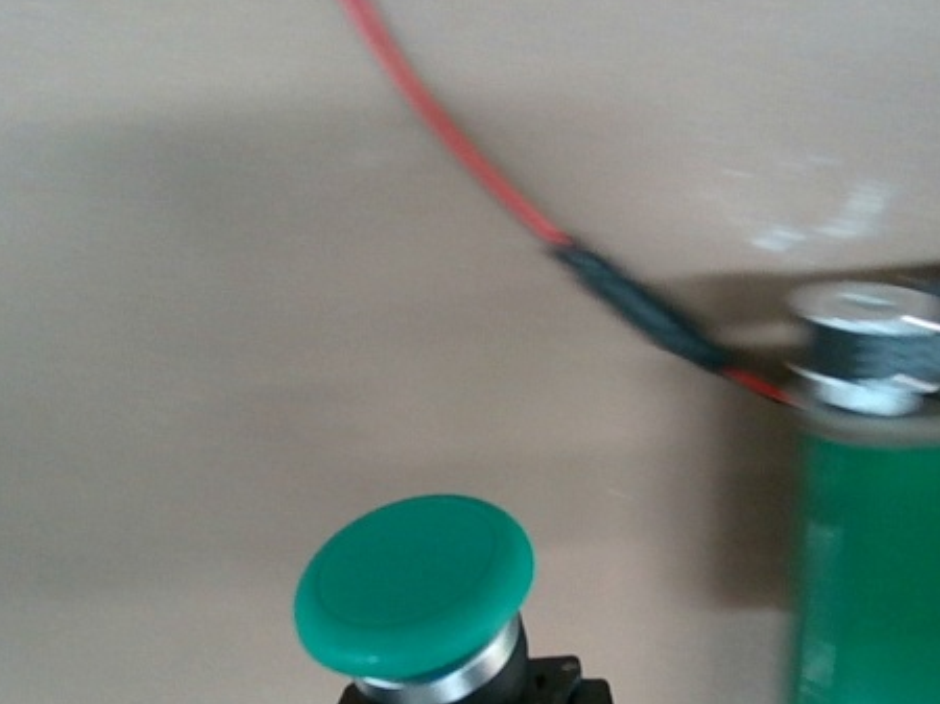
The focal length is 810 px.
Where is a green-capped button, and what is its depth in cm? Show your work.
Position in the image: (418, 579)
Edge pixels: (304, 642), (522, 533)
Apparent size = √((522 − 304)² + (642 − 533)²) = 244 px
Real size ≈ 3.7 cm
Depth = focal length × real size / apparent size = 810 × 3.7 / 244 = 12.3 cm
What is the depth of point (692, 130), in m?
0.21
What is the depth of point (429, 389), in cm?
24.3
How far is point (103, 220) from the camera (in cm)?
22.3
